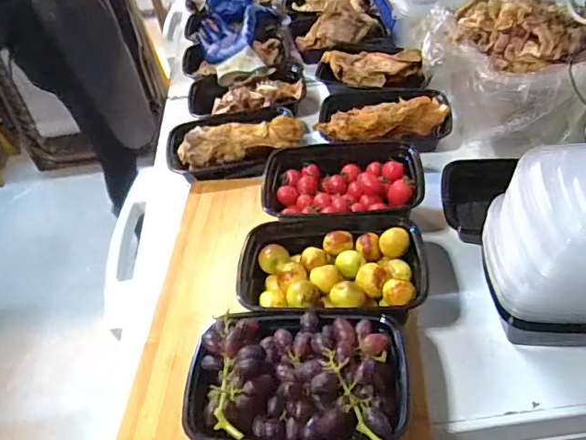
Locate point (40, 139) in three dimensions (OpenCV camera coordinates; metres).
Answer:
(-1.150, -0.368, 2.435)

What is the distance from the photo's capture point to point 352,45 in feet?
3.537

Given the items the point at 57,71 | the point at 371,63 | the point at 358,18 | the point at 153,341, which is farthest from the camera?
the point at 57,71

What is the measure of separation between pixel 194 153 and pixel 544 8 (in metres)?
0.564

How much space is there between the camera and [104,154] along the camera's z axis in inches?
68.88

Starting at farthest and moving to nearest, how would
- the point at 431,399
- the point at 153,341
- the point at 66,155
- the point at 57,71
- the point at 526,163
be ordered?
1. the point at 66,155
2. the point at 57,71
3. the point at 153,341
4. the point at 431,399
5. the point at 526,163

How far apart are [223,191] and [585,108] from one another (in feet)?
1.748

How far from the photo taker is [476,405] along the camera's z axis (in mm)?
535

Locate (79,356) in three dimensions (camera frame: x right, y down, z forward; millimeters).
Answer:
(-719, 464, 1776)

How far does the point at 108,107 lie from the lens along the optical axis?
5.167 ft

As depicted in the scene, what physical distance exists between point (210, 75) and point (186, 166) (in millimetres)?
286

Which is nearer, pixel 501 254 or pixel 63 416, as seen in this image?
pixel 501 254

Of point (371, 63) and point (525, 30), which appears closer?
point (525, 30)

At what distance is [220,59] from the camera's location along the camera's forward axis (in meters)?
1.010

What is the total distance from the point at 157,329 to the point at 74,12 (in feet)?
3.505

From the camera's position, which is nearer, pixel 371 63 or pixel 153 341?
pixel 153 341

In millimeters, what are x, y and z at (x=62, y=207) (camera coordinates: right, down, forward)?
(-1137, -60, 2615)

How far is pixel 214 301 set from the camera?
66.1 centimetres

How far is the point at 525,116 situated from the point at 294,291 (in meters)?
0.414

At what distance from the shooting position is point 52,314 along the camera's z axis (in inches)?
75.69

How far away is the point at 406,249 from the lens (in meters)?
0.595

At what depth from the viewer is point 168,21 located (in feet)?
4.569

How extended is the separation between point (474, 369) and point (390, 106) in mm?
450
